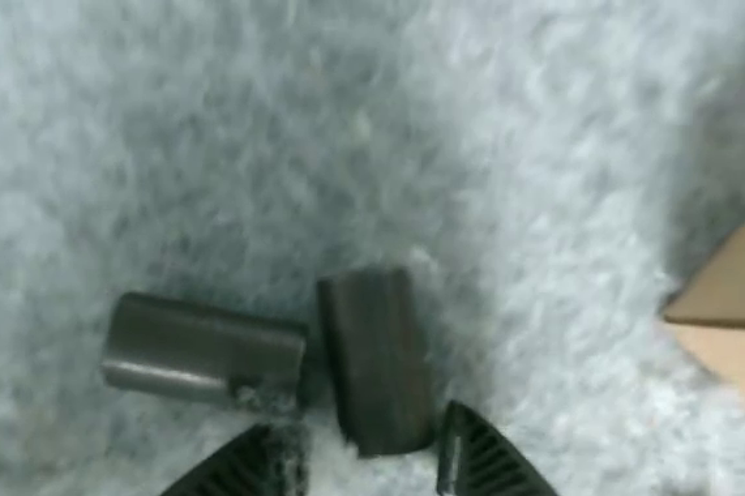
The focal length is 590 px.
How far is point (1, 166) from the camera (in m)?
0.106
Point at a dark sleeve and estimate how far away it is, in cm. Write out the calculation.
Pixel: (373, 359)
Endpoints: (361, 271), (396, 453)
Apparent span = √((396 − 361)² + (453 − 271)²) = 185 px
Real span ≈ 3.4 cm
Distance = focal length × real span ÷ apparent span = 590 × 3.4 ÷ 185 = 10.8 cm
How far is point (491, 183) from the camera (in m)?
0.116
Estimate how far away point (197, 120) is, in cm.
10.9
